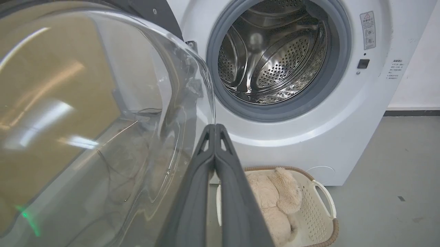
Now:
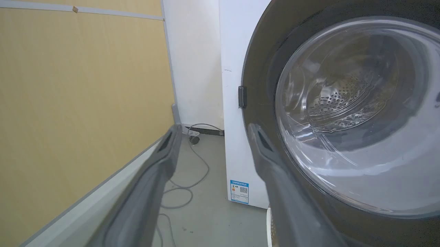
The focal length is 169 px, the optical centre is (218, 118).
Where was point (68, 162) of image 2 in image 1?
out of view
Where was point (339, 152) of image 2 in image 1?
[279, 123]
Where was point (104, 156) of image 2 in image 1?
[32, 161]
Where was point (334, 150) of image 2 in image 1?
[275, 121]
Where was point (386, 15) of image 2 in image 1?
out of view
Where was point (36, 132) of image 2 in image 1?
out of view
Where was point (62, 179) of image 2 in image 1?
out of view
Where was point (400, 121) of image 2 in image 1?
[329, 88]
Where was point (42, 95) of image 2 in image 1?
out of view
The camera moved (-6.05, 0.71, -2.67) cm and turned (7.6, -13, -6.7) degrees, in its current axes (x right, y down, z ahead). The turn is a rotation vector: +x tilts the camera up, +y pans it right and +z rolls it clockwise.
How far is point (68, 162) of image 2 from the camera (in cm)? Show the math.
Same point in image 1: out of view, so can't triangulate
Depth ≈ 61.8 cm
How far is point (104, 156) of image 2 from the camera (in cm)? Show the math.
Same point in image 1: (32, 161)
Lens distortion: too large to triangulate
Depth ≈ 75.5 cm
